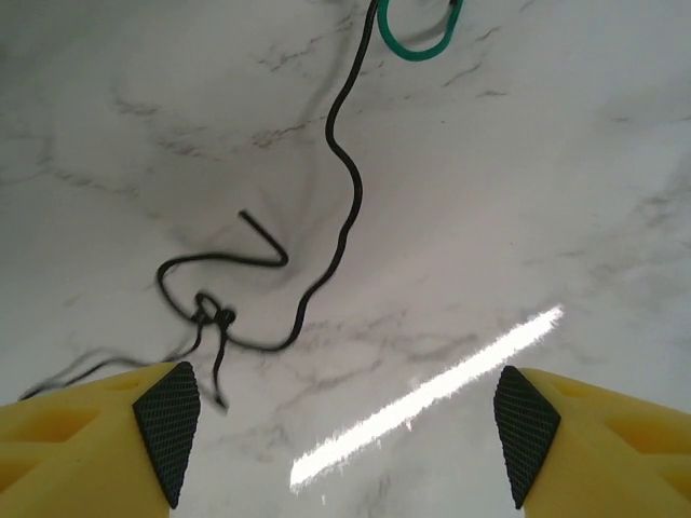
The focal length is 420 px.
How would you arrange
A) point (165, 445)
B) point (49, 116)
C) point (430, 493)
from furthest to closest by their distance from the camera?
point (430, 493) → point (49, 116) → point (165, 445)

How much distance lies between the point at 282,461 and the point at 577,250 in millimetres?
148

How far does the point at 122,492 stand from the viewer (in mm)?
70

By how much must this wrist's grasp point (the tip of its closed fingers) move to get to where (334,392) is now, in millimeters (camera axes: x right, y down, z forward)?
(-5, 25, 76)

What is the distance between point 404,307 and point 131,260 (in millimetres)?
108

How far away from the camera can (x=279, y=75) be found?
0.508ft

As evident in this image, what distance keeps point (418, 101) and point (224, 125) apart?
0.240 feet

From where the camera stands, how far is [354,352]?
16.9 cm

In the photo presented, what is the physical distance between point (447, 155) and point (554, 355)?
0.093 meters

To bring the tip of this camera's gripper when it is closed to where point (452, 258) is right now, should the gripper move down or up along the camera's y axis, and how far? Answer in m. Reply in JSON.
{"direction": "up", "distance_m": 0.030}

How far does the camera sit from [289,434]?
0.568ft

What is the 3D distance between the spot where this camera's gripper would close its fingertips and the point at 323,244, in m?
0.077

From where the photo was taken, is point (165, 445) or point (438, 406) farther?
point (438, 406)

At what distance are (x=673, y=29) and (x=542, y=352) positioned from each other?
13.2cm

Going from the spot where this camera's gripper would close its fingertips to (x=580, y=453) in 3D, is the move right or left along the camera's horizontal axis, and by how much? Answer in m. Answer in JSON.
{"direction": "right", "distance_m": 0.036}

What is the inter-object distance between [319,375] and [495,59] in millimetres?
139

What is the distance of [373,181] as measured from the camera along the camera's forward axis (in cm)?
16.1

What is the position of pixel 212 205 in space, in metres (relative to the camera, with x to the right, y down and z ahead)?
(-0.050, -0.020, 0.160)

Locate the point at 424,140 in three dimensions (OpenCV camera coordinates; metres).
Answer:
(0.031, -0.044, 0.159)

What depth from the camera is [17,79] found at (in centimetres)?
15.2

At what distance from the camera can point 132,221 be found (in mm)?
160

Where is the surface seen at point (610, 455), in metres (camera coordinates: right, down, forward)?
(0.039, 0.029, 0.060)

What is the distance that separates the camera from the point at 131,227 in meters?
0.160

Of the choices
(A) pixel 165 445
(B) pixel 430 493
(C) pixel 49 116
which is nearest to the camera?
(A) pixel 165 445

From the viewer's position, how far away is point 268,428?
0.172 meters

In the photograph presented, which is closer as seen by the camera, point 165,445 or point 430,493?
point 165,445

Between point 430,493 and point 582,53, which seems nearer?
point 582,53
